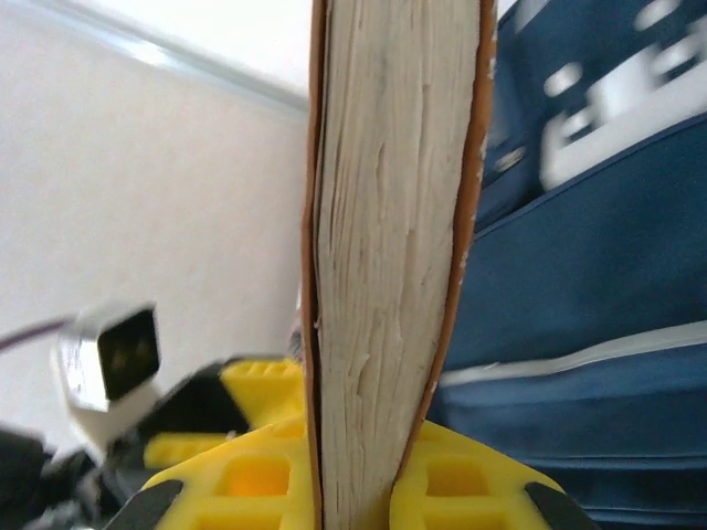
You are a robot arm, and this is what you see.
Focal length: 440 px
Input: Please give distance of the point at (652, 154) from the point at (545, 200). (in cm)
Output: Around 6.7 cm.
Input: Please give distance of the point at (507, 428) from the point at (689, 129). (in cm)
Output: Around 19.3 cm.
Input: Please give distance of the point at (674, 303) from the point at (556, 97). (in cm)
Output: Around 16.9 cm.
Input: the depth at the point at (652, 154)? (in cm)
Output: It's 22.3 cm away.
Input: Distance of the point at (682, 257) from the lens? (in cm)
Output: The point at (682, 257) sits about 20.2 cm away.
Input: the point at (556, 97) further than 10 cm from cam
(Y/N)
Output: Y
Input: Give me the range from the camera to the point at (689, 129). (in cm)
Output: Somewhere near 21.0 cm.
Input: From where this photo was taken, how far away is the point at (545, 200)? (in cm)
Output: Looks like 28.1 cm.
